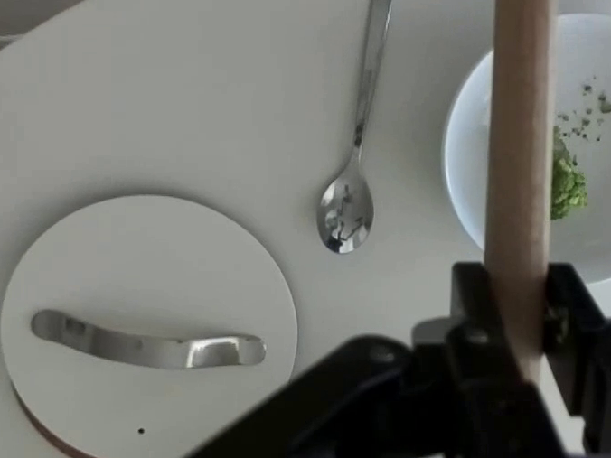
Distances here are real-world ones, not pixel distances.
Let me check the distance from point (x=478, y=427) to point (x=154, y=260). 0.411 metres
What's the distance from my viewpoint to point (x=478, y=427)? 0.091 metres
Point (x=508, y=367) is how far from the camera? 0.112 metres
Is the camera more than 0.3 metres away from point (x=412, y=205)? yes
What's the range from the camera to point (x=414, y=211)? 0.478 metres
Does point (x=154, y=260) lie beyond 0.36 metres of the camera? yes
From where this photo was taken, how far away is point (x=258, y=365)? 0.493 metres
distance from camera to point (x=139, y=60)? 0.465 metres
